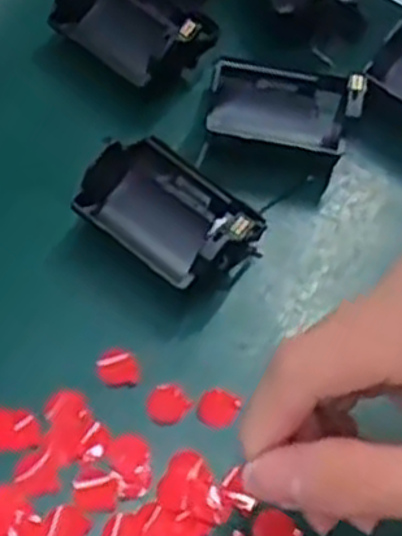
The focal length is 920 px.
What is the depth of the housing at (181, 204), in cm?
40.1
